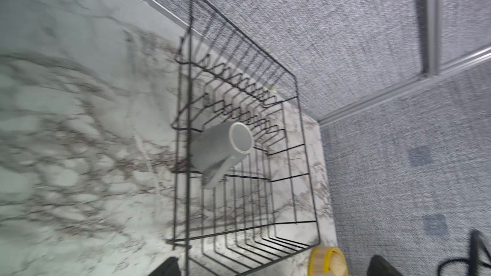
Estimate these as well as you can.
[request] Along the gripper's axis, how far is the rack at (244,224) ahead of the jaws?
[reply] Roughly 26cm.
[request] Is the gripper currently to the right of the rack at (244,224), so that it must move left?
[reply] Yes.
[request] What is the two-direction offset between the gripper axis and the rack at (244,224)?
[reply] 6cm left, 24cm down.
